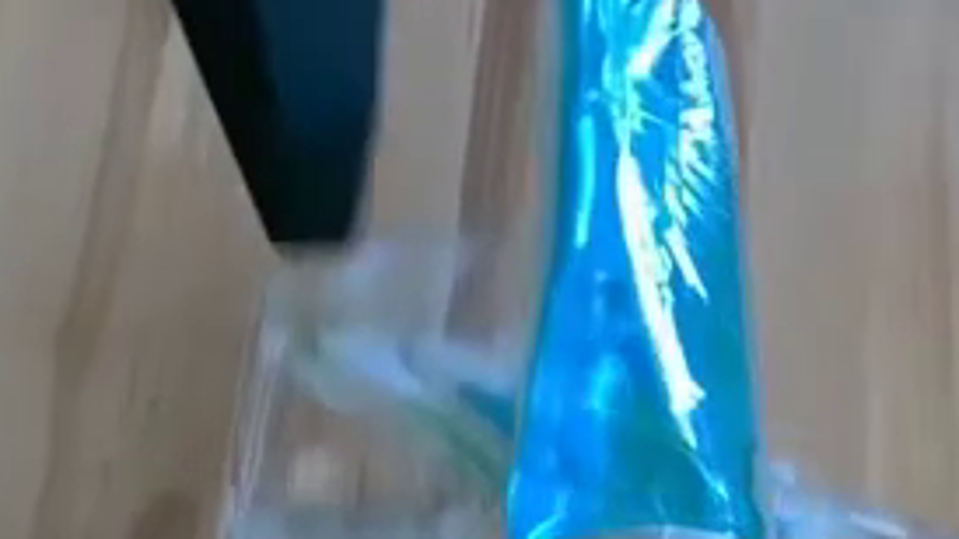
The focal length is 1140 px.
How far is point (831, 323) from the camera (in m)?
0.349
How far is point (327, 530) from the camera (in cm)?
29.8
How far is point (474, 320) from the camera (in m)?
0.320
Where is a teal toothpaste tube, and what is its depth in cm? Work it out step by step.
Pixel: (628, 257)
Edges: (523, 408), (754, 402)
Size in pixels = √((754 − 523)² + (408 − 402)²) = 231 px
Actual size ≈ 2.0 cm
Depth = focal length × actual size ÷ size in pixels = 1140 × 2.0 ÷ 231 = 9.9 cm
